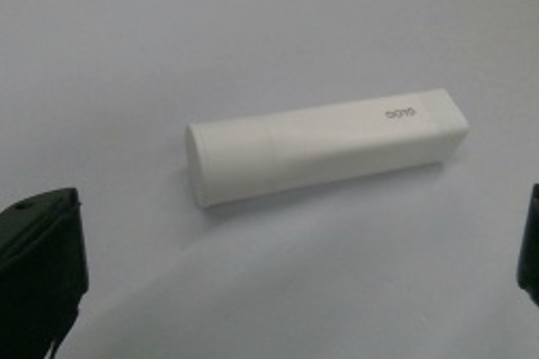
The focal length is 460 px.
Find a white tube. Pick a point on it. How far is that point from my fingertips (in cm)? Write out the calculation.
Where the fingertips would meet: at (293, 205), depth ≈ 11.4 cm
White tube: at (328, 144), depth ≈ 13.9 cm
Ahead = object depth − fingertip depth = 13.9 − 11.4 = 2.5 cm
Right of the fingertips ≈ 1.3 cm
Down from the fingertips ≈ -1.7 cm
Straight-line distance = √(ahead² + right² + down²) = √(2.5² + 1.3² + (-1.7)²) = 3.3 cm
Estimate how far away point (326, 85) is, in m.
0.180
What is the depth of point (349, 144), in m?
0.140
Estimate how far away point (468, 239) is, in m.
0.149
